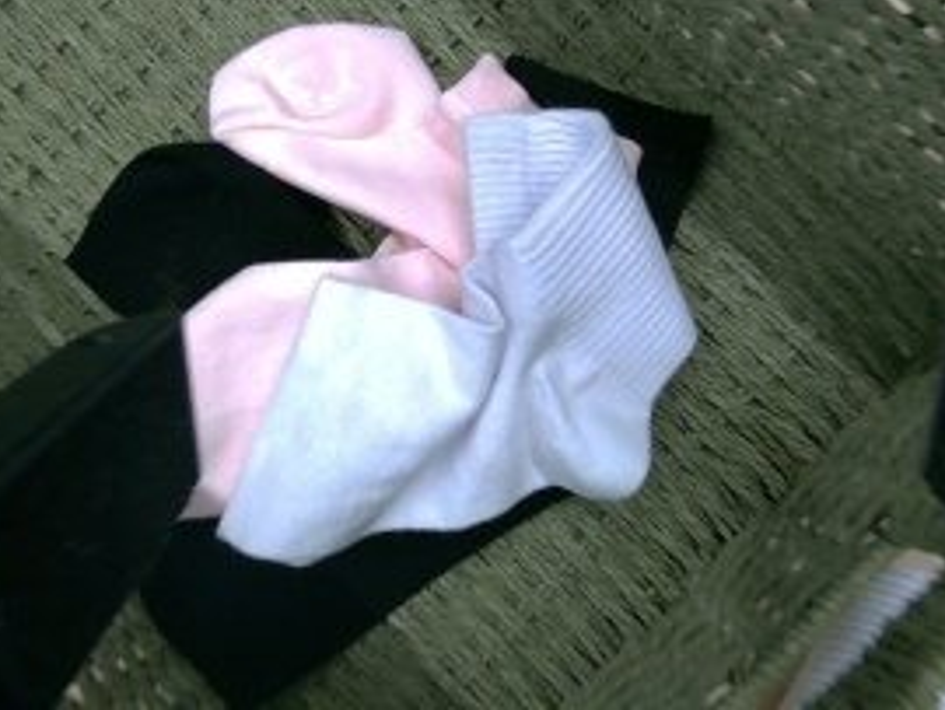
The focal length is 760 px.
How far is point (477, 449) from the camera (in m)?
0.222
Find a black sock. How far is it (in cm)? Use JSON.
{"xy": [183, 222], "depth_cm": 25.1}
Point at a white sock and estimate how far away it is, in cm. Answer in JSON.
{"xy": [502, 379], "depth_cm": 21.5}
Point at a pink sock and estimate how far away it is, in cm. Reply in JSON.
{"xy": [334, 110], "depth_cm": 25.6}
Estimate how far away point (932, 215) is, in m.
0.221
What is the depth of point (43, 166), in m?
0.266
